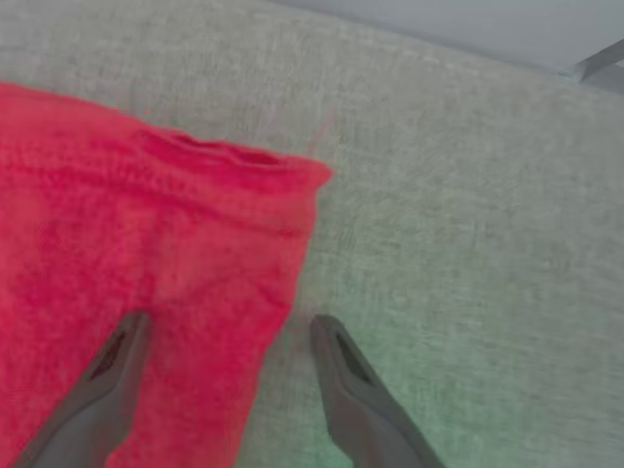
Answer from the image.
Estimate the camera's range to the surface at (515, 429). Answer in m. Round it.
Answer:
~0.13 m.
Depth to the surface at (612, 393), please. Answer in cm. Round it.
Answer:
~14 cm.
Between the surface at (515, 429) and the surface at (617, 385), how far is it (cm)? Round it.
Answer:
~4 cm.
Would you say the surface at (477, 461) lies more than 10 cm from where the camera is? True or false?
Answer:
True.
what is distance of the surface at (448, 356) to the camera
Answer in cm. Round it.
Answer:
~13 cm.
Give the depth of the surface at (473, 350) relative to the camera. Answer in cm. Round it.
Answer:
~13 cm.
